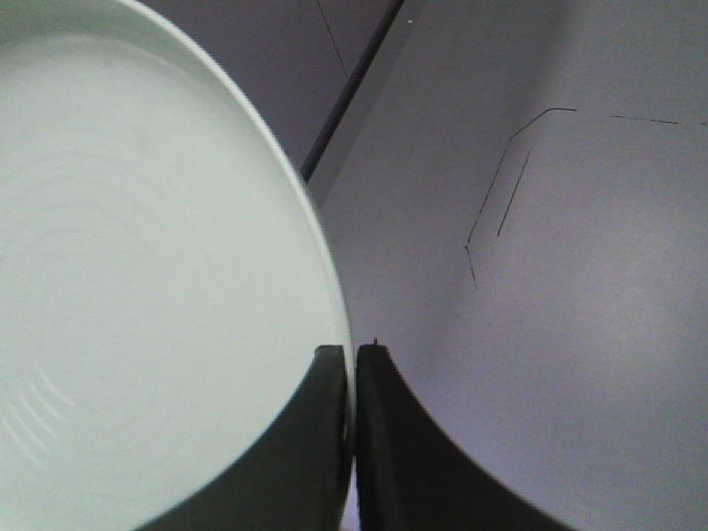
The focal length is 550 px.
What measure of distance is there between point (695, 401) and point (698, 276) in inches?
9.79

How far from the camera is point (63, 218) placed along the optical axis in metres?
0.151

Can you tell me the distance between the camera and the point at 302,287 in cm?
13.0

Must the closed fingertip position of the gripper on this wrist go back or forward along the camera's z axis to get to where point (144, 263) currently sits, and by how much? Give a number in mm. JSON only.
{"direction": "forward", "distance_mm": 25}

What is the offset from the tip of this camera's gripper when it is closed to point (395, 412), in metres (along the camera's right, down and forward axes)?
(0.007, -0.004, -0.035)

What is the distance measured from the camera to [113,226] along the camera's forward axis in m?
0.147

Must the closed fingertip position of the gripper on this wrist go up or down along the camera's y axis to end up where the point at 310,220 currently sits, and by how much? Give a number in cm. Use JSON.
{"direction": "up", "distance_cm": 3.6}

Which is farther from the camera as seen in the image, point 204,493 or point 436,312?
point 436,312

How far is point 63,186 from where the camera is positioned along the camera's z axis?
149mm

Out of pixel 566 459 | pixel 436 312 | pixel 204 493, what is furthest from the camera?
pixel 436 312

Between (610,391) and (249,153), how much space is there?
1.093 meters

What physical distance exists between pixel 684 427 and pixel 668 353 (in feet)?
0.448

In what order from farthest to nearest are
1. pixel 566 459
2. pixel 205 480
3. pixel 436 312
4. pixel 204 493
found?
pixel 436 312, pixel 566 459, pixel 205 480, pixel 204 493

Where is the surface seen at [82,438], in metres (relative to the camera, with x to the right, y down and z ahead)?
(-0.074, 0.053, 0.150)

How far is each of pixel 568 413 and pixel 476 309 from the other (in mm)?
269

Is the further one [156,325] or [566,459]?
[566,459]

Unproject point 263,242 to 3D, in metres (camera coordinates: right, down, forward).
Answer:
(-0.022, -0.001, 0.134)

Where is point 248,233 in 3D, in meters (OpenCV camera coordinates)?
(-0.026, -0.003, 0.135)

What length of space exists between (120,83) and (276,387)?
0.086 metres

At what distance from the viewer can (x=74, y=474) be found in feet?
0.489

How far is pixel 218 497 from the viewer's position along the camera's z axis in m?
0.065

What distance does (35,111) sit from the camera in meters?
0.148

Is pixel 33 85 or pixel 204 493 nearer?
pixel 204 493

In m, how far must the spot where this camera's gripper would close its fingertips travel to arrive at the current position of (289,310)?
0.024

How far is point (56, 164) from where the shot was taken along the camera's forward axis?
5.84 inches

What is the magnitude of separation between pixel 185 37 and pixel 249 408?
0.290 feet

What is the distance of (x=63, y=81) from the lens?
0.145m
